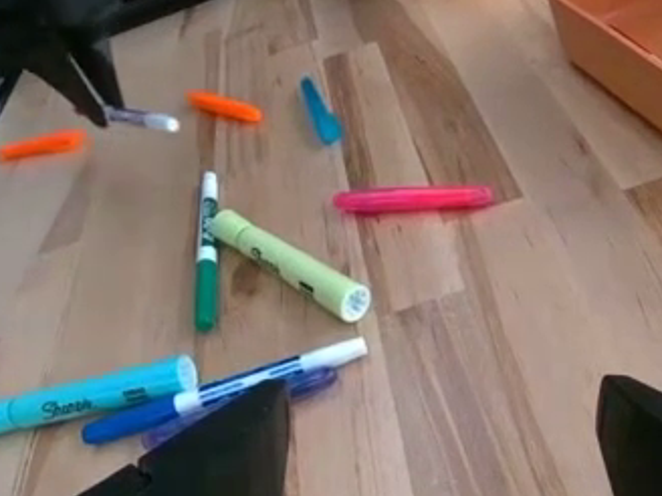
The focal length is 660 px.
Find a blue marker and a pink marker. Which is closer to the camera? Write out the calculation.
Blue marker: pixel (128, 422), depth ≈ 29.8 cm
Pink marker: pixel (398, 198), depth ≈ 35.2 cm
Comparison: 29.8 < 35.2
Closer: blue marker
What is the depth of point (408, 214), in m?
0.35
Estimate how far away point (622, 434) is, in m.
0.10
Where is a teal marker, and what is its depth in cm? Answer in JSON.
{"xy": [150, 382], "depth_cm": 30.3}
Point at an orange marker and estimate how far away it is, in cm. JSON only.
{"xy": [218, 105], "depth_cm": 48.9}
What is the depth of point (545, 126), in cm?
37.4
